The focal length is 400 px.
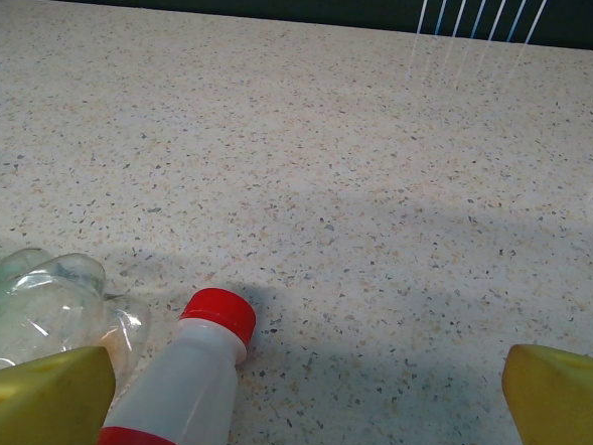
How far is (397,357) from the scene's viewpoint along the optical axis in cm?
17.3

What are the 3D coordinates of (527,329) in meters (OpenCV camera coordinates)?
(0.108, 0.050, 0.182)

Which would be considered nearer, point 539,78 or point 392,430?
point 392,430

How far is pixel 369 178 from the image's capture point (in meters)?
0.250

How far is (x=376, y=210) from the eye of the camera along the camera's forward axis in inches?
9.14

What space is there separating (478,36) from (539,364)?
16.40 inches

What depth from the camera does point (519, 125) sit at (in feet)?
0.968

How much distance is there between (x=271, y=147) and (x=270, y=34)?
180mm

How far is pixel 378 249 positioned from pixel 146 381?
13.0 cm

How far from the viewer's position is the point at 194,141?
10.71 inches

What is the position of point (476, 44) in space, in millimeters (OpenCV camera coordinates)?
(179, -177, 385)

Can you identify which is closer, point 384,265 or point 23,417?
point 23,417

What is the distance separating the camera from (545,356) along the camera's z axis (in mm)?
81

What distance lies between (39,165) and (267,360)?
19.8cm

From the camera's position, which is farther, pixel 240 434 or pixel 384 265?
pixel 384 265

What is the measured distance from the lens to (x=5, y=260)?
7.78 inches

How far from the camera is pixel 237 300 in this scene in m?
0.168
